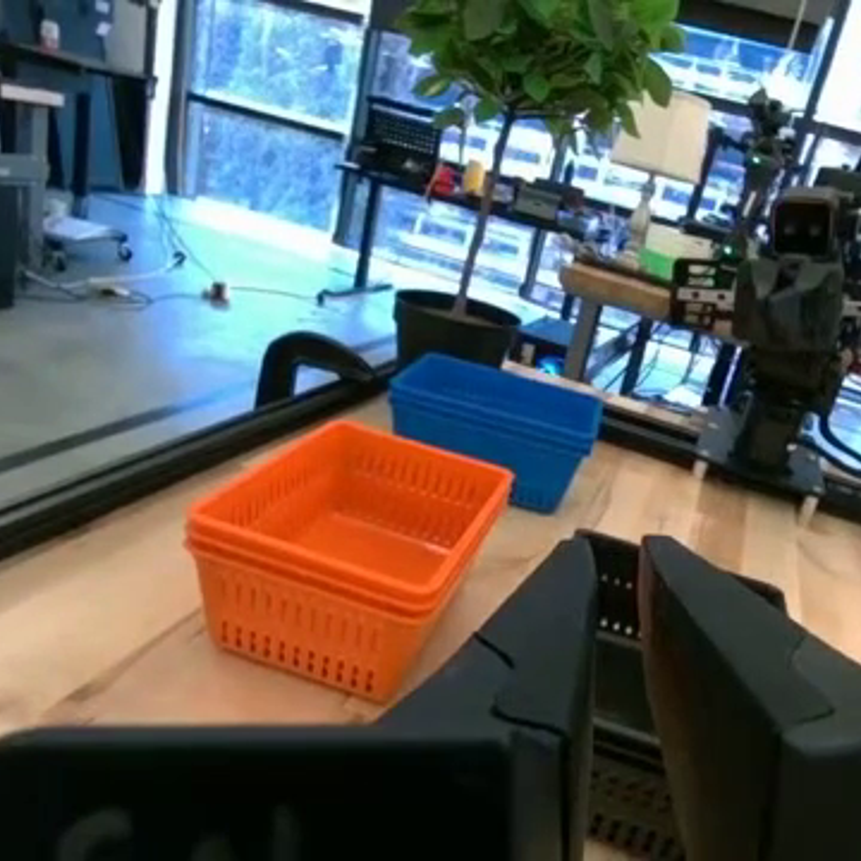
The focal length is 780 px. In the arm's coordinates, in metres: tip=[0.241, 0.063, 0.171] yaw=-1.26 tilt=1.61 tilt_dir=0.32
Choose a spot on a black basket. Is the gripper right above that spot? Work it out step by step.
Black basket: at (627, 802)
Where the gripper would land: below the picture
Error right in the picture ≈ 0.060 m
Error up in the picture ≈ 0.131 m
Picture right, in the arm's axes = (cos(yaw), sin(yaw)) = (cos(-1.26), sin(-1.26)) = (0.306, -0.952)
Picture up, in the arm's axes = (-sin(yaw), cos(yaw)) = (0.952, 0.306)
Move = error right * picture right + error up * picture up = 0.060 * (0.306, -0.952) + 0.131 * (0.952, 0.306) = (0.143, -0.017) m
Target = tip + move = (0.241, 0.063) + (0.143, -0.017) = (0.384, 0.046) m
Distance to move = sqrt(0.143^2 + (-0.017)^2) = 0.144 m
Lined up (within 0.02 m)? 0.144 >= 0.02, so no
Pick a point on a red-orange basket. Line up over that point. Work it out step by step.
Red-orange basket: at (374, 536)
Where the gripper would land: below the picture
Error right in the picture ≈ -0.072 m
Error up in the picture ≈ 0.317 m
Picture right, in the arm's axes = (cos(yaw), sin(yaw)) = (cos(-1.26), sin(-1.26)) = (0.306, -0.952)
Picture up, in the arm's axes = (-sin(yaw), cos(yaw)) = (0.952, 0.306)
Move = error right * picture right + error up * picture up = -0.072 * (0.306, -0.952) + 0.317 * (0.952, 0.306) = (0.280, 0.166) m
Target = tip + move = (0.241, 0.063) + (0.280, 0.166) = (0.521, 0.229) m
Distance to move = sqrt(0.280^2 + 0.166^2) = 0.326 m
Lined up already (within 0.02 m)? 0.326 >= 0.02, so no
